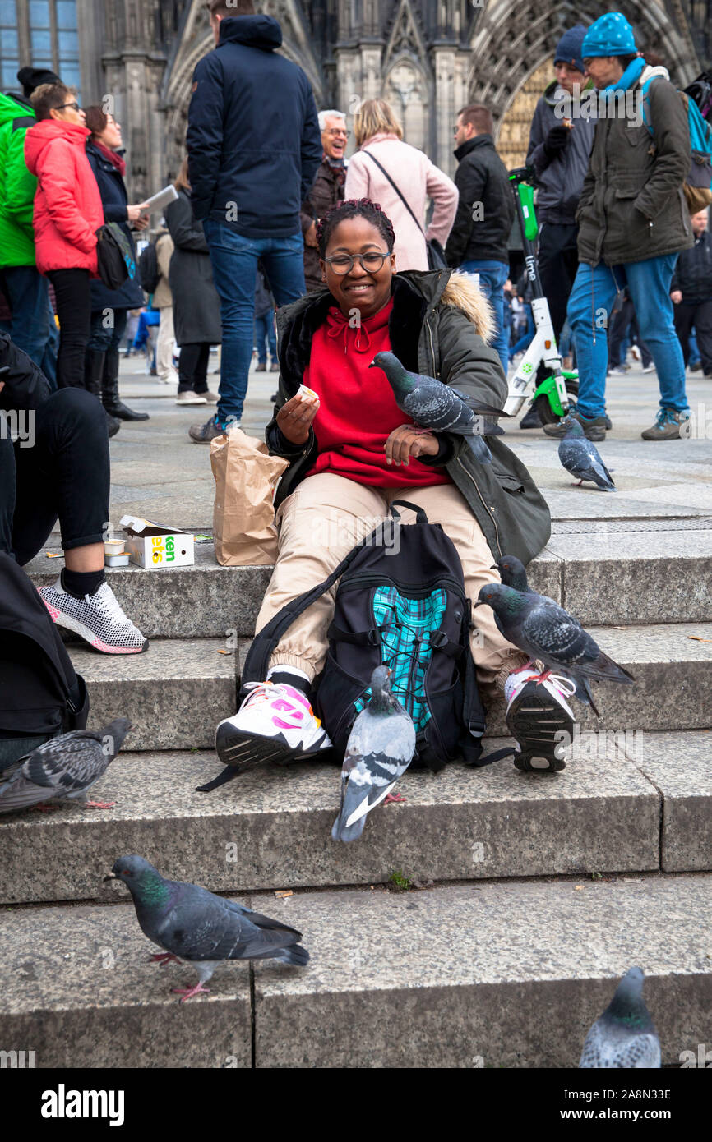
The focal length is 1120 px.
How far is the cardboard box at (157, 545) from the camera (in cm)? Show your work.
Endpoints: (119, 525), (194, 545)
Real size ≈ 24.9 cm
Size in pixels = √((194 - 119)² + (545 - 525)²) = 78 px
Distance = focal length · real size / size in pixels = 1120 · 24.9 / 78 = 357.5 cm
